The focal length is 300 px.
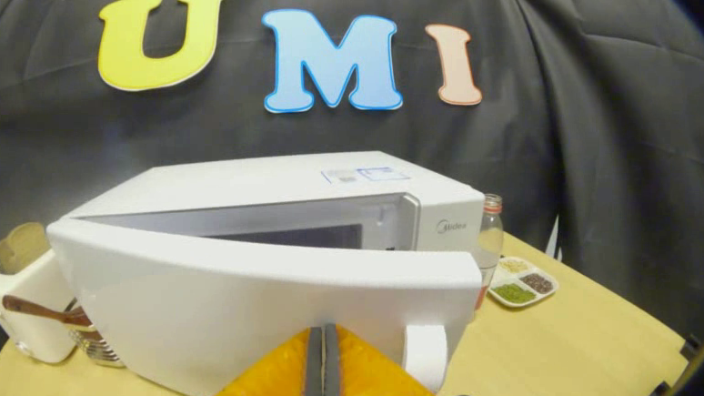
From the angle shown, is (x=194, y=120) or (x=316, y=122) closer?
(x=194, y=120)

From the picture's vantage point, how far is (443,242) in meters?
0.276

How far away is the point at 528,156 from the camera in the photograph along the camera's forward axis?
0.826m

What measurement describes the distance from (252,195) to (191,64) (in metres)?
0.524

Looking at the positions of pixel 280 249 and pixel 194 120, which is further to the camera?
pixel 194 120

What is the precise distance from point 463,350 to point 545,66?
2.907 ft

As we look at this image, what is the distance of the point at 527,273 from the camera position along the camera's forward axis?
0.542 m

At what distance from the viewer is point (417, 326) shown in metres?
0.142

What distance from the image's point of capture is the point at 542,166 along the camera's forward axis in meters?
0.819

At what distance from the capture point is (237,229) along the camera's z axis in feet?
0.793

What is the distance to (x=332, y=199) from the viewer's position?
0.259 metres

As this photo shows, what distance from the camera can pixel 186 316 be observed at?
146 mm

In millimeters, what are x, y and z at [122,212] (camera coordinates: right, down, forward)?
(-209, 15, 206)

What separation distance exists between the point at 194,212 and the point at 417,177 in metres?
0.249

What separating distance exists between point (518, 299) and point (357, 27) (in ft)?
2.686

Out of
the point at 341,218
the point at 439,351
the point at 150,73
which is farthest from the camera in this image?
the point at 150,73

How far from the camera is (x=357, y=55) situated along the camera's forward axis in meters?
0.683

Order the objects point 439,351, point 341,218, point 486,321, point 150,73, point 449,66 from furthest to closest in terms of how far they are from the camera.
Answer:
point 449,66, point 150,73, point 486,321, point 341,218, point 439,351

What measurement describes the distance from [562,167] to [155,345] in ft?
3.409

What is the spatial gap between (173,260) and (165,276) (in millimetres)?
15

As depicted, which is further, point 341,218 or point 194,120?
point 194,120

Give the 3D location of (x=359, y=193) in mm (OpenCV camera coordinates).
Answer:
(7, -5, 274)

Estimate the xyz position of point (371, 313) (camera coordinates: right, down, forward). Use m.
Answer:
(0.011, 0.067, 0.139)
